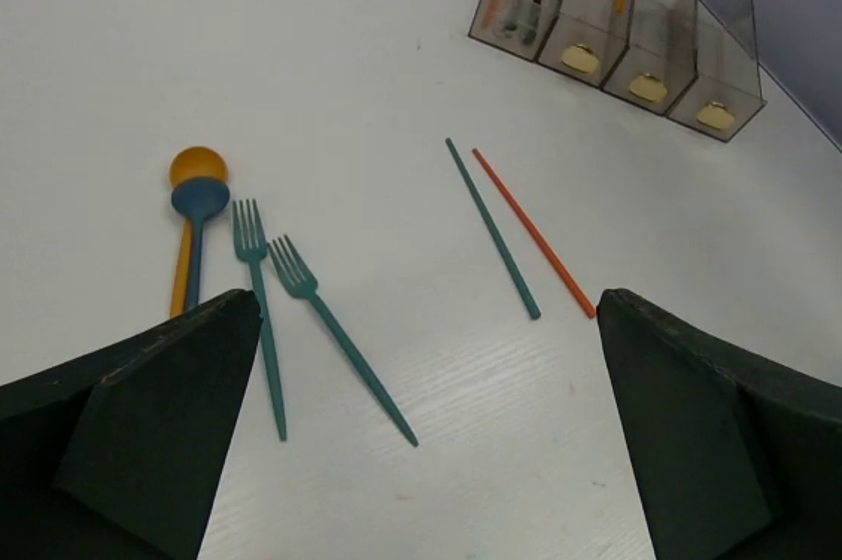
To tap the dark blue spoon near (200, 200) on the edge farthest from the gripper, which edge should the gripper aim for, right or left as seen by the camera?
=> Left.
With image x growing to the right, if the target is the orange spoon near (192, 163) and the gripper is at the teal chopstick near (491, 227), is the error (target x minus gripper x) negative or positive?
=> Negative.
Would pushing the teal fork near (270, 346) away from the teal chopstick near (491, 227) send it rightward in this image?
=> No.
Which side edge of the image is the teal fork near (270, 346) close to, left or right?
=> Left.
Would pushing the red chopstick near (532, 233) toward the dark blue spoon near (200, 200) send it rightward in this image?
=> No.
